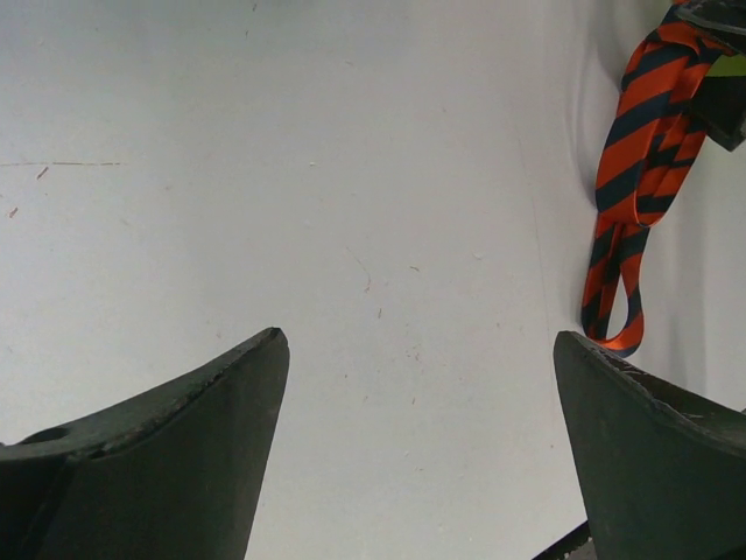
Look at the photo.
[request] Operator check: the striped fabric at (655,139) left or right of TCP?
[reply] Right
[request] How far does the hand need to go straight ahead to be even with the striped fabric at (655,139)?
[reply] About 28.2 cm
